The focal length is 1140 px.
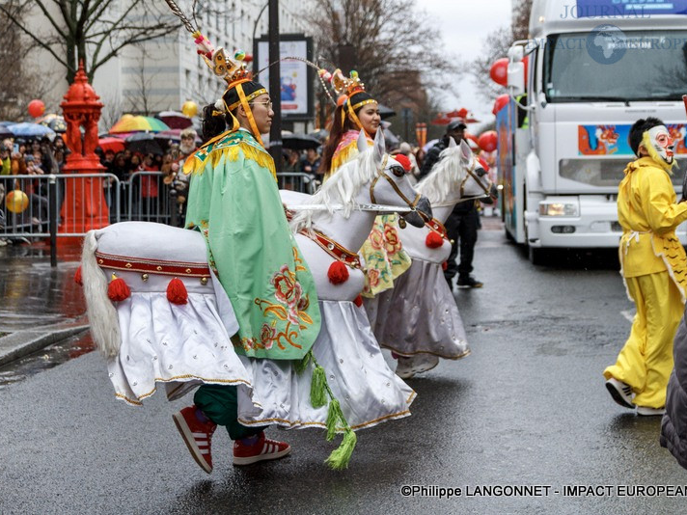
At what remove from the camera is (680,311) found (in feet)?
22.9

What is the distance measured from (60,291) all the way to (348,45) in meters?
7.16

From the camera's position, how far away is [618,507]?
5056 mm

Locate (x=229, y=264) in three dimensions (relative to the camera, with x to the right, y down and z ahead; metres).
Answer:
(-0.53, 0.03, 5.30)

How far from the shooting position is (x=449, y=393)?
7.73 m

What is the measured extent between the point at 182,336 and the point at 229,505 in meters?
0.79

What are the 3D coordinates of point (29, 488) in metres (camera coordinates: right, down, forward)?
(-1.49, 1.10, 5.41)

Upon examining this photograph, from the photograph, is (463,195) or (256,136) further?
(463,195)

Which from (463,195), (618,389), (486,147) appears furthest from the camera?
(486,147)

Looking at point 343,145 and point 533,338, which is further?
point 533,338

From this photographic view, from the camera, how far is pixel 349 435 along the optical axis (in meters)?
5.40

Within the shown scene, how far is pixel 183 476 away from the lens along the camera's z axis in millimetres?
5627

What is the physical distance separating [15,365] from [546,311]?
5.50m

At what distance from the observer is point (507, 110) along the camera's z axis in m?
20.9

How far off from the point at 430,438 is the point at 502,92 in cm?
5413

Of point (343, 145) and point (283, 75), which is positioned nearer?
point (343, 145)

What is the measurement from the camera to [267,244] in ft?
17.5

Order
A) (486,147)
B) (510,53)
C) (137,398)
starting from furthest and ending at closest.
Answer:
(486,147), (510,53), (137,398)

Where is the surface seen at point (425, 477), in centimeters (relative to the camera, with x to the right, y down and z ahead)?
(40, 107, 556)

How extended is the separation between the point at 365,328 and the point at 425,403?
5.51 ft

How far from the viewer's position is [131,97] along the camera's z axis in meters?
59.6

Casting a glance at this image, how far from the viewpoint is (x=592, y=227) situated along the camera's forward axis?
14998 millimetres

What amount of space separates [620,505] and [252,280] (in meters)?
1.95
